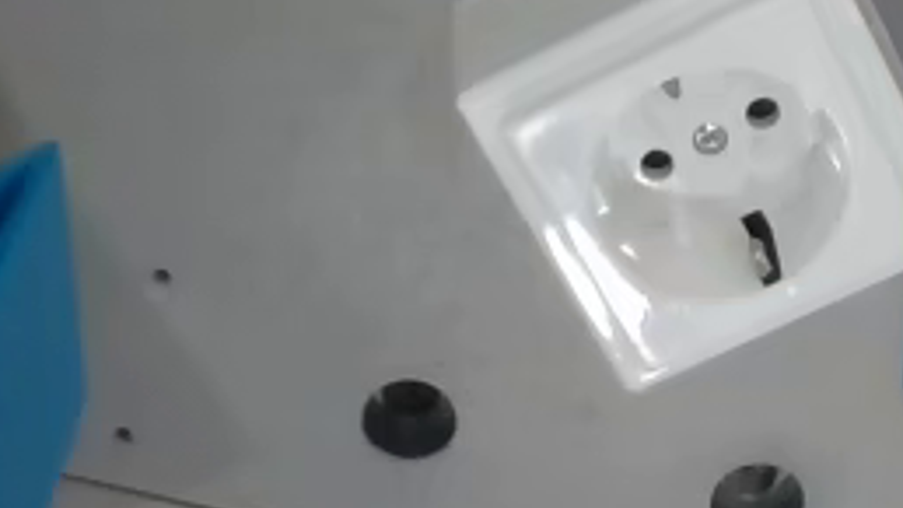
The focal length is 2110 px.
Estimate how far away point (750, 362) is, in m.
0.40
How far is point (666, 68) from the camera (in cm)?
32.1
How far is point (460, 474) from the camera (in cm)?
41.2
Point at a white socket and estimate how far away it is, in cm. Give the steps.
Location: (677, 78)
Endpoints: (519, 209), (879, 29)
Span in pixels = sqrt((879 - 519)**2 + (209 - 29)**2) = 402 px
Physical span ~ 6.2 cm
Distance = focal length * physical span / span in pixels = 2110 * 6.2 / 402 = 32.5 cm
